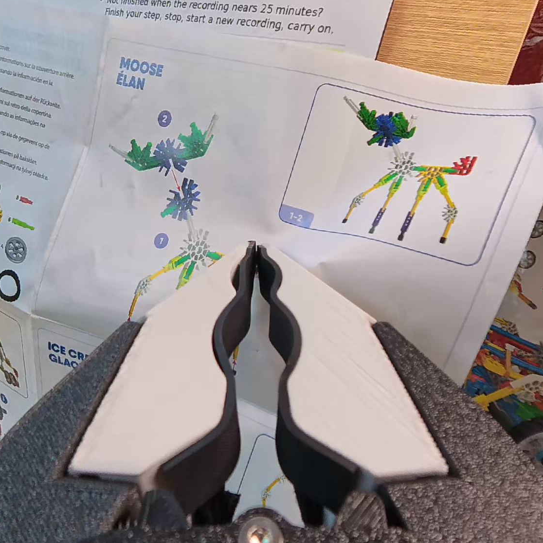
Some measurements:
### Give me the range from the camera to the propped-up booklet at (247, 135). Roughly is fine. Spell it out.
Fifteen centimetres

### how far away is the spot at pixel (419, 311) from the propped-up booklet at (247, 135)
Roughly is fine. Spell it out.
Nine centimetres

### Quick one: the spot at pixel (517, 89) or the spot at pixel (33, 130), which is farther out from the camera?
The spot at pixel (33, 130)

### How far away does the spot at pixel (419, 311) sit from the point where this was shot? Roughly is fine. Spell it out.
Thirteen centimetres

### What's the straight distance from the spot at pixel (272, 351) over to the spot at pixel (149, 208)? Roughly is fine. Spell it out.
Eight centimetres

